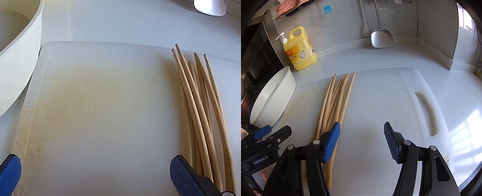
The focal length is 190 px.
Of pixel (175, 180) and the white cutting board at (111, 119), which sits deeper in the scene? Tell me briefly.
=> the white cutting board at (111, 119)
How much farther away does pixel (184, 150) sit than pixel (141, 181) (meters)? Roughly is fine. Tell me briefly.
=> Estimated 0.02 m.
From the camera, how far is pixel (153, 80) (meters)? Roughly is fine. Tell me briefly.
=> About 0.21 m from the camera.
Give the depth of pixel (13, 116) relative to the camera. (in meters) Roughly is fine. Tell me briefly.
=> 0.17 m, roughly.
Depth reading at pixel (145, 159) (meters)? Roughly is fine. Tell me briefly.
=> I'd estimate 0.15 m.
